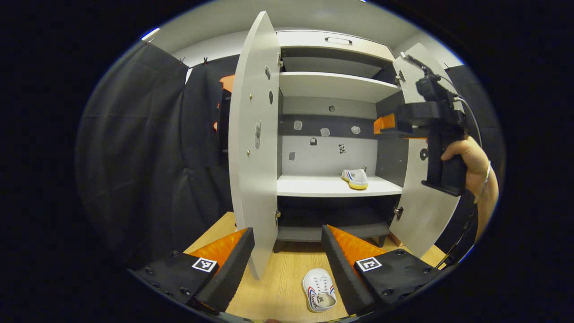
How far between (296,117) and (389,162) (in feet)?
1.708

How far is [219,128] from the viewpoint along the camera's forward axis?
0.802m

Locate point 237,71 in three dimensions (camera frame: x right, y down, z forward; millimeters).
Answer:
(-78, -164, 171)

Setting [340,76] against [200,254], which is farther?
[340,76]

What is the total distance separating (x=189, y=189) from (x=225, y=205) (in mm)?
288

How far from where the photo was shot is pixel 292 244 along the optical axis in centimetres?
55.9

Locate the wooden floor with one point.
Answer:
(273, 287)

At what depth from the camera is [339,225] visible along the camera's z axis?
0.519 meters

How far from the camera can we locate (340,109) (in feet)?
2.197

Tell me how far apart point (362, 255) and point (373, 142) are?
2.559 feet

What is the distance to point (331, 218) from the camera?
584mm

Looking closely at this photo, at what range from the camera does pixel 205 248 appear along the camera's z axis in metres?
0.085

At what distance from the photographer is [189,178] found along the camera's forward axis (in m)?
0.799

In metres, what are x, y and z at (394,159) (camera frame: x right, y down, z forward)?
(0.468, -0.021, 0.499)

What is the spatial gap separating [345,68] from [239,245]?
32.59 inches

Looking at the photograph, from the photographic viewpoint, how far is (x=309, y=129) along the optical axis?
701mm

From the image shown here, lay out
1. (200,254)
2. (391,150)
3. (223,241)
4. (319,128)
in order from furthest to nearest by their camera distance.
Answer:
(319,128)
(391,150)
(223,241)
(200,254)

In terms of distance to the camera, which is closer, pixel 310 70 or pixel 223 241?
pixel 223 241
